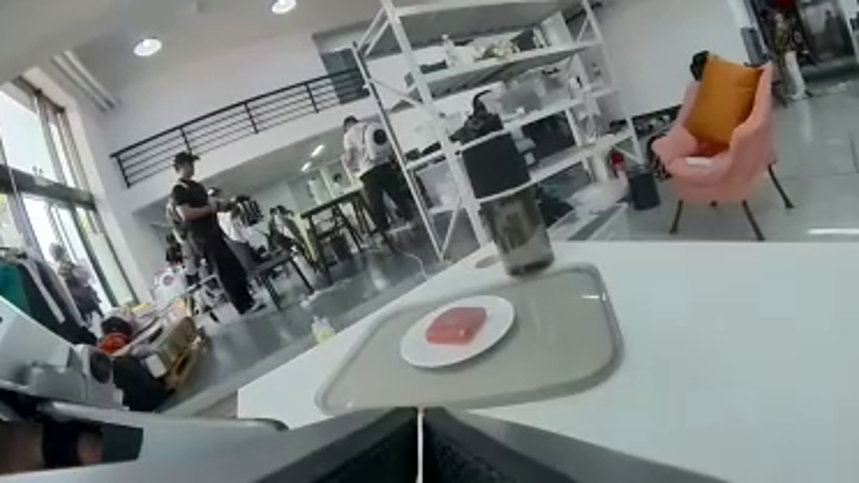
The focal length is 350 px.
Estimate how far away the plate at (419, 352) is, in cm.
45.5
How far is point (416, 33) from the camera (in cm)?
215.4
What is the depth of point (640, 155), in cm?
287.1
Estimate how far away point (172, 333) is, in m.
2.408
